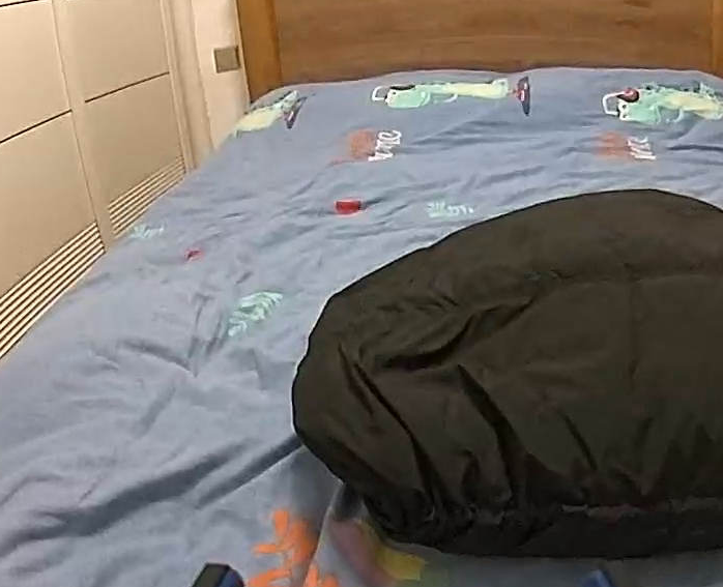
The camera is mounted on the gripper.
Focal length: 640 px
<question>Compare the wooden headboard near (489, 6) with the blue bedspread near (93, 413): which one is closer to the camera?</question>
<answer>the blue bedspread</answer>
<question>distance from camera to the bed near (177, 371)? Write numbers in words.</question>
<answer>six hundred forty-seven millimetres</answer>
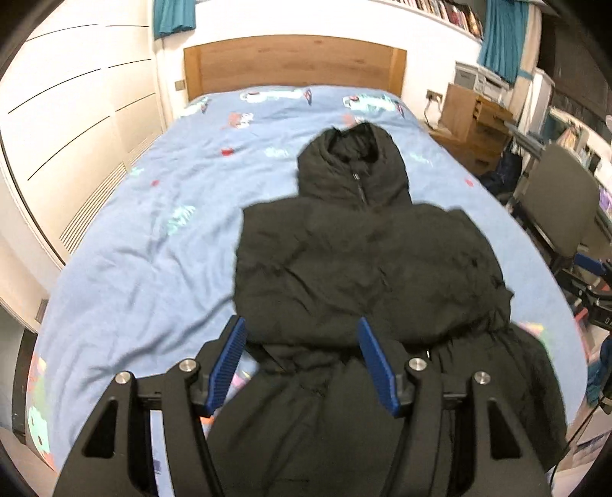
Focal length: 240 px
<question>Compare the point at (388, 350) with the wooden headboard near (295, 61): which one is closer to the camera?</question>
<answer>the point at (388, 350)</answer>
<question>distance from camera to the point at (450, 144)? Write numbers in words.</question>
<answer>one thousand three hundred seventeen millimetres</answer>
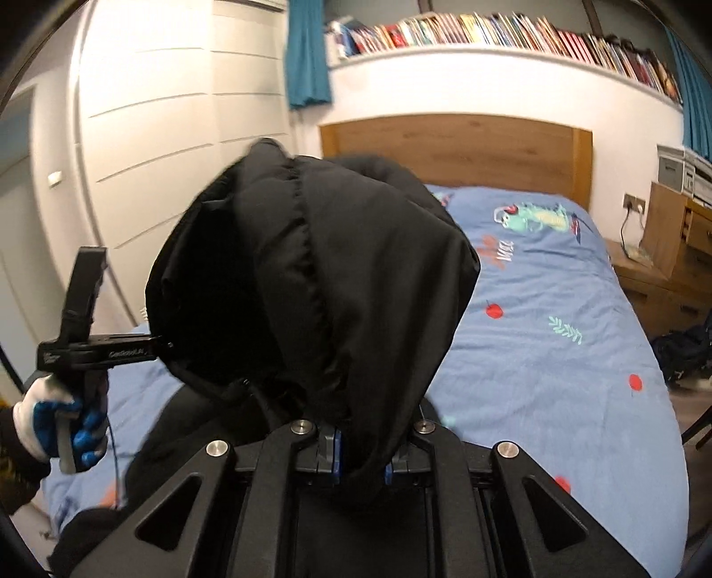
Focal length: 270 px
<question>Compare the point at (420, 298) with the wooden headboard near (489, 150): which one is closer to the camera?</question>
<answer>the point at (420, 298)</answer>
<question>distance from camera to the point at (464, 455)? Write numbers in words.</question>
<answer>sixty-six millimetres</answer>
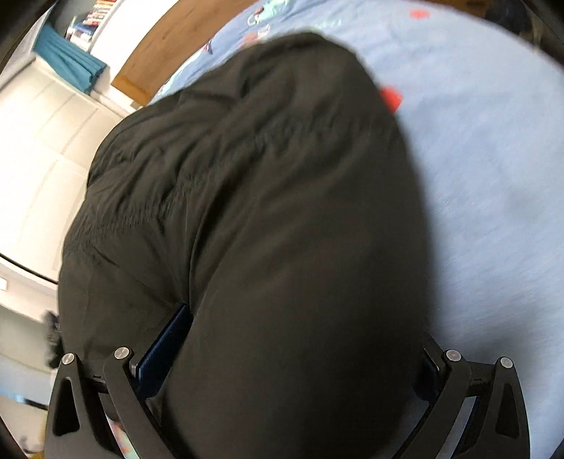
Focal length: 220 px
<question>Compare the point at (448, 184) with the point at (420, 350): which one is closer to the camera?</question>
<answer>the point at (420, 350)</answer>
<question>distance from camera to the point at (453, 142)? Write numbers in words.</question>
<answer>eighty-nine millimetres</answer>
